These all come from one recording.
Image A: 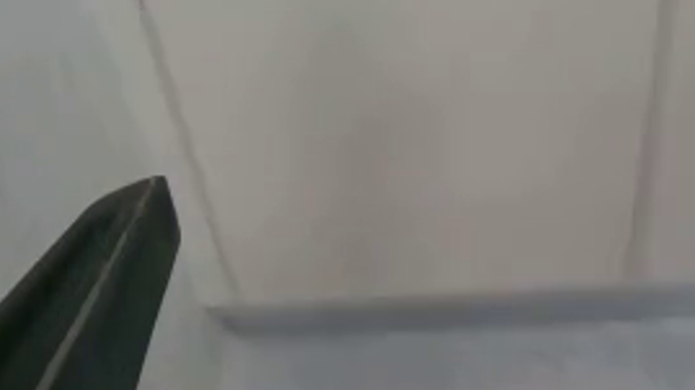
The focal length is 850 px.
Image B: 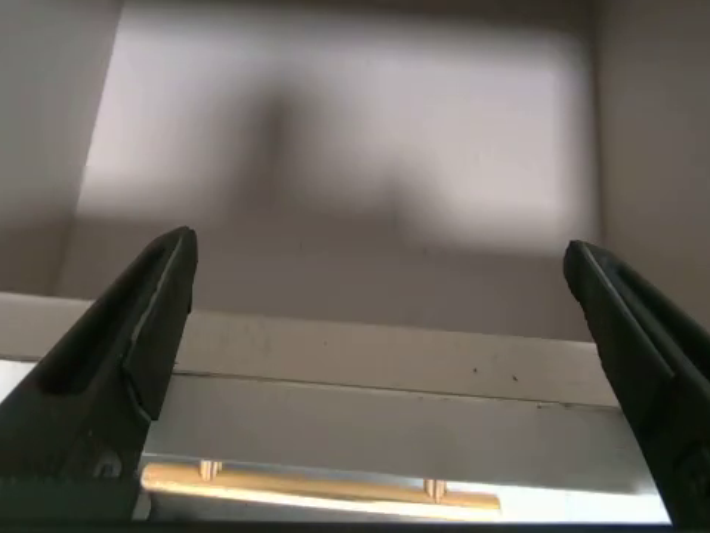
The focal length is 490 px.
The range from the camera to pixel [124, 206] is 262 millimetres.
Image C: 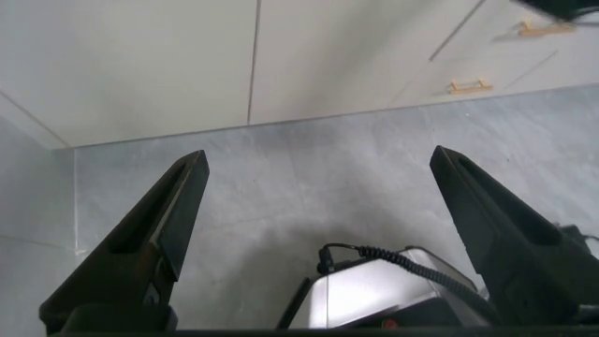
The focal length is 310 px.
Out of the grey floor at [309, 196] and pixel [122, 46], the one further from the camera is the grey floor at [309, 196].
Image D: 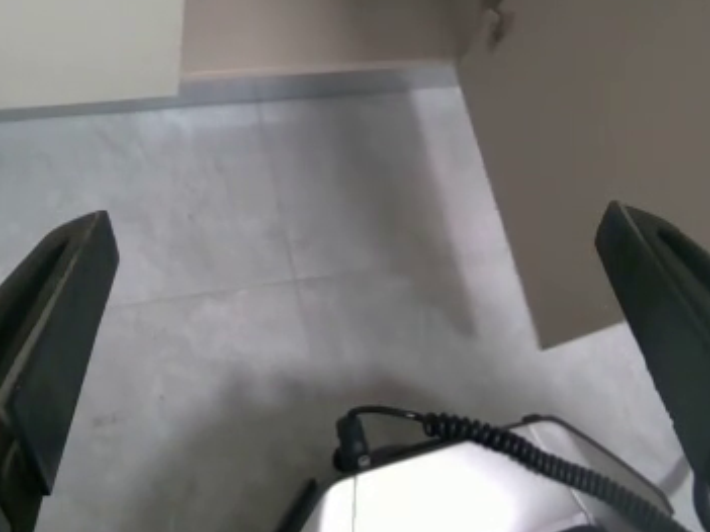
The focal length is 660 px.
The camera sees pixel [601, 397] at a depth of 925 millimetres.
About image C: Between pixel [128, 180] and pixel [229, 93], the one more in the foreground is pixel [229, 93].
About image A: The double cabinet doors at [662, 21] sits 592 millimetres from the camera.
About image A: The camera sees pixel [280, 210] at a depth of 707 millimetres.
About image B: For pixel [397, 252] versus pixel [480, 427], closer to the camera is pixel [480, 427].
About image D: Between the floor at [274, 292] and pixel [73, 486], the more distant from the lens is the floor at [274, 292].
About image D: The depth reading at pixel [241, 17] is 738 millimetres.
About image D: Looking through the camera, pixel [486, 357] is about 889 millimetres away.
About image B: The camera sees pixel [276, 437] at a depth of 107 millimetres.
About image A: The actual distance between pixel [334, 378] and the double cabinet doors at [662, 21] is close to 455 millimetres.
